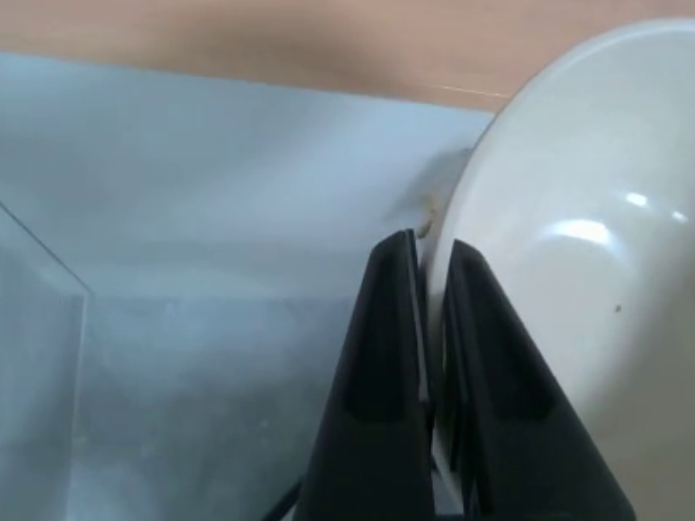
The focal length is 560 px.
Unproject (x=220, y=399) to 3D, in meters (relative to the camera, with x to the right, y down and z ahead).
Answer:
(-0.210, 0.234, 0.941)

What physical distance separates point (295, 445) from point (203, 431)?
0.508ft

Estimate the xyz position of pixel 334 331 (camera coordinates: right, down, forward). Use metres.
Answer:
(-0.020, 0.127, 0.992)

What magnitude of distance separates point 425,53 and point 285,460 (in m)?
0.809

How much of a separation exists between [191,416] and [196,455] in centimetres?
6.5

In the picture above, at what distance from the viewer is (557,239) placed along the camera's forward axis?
0.164 metres

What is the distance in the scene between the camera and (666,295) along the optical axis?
0.553 ft

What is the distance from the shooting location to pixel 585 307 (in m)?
0.166

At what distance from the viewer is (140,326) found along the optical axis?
0.931m

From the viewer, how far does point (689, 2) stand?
338mm

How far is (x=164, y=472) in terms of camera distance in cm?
91.2

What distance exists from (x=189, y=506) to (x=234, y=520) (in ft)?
0.251

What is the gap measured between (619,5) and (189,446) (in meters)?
0.863

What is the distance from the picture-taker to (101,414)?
2.955 ft

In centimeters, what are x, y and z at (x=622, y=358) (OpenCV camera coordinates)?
(8.7, 3.1, 16.8)

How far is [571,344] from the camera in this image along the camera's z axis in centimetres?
16.5

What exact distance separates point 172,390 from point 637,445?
866 mm

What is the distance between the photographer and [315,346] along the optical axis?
985 millimetres
